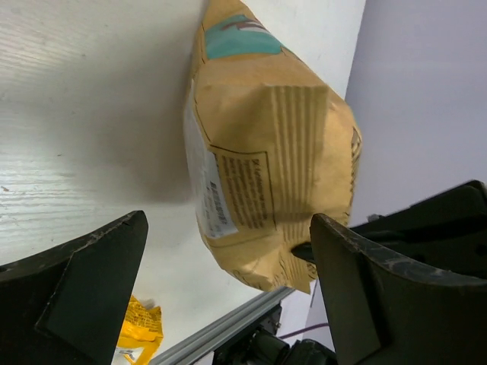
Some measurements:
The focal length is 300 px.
With the camera held level facing north, which way from centre lies the yellow candy packet seen at (141, 336), east or west? west
Which side edge of the image, left or right, would the yellow candy packet seen at (141, 336) reach if pushed sideways along the longest route out? right
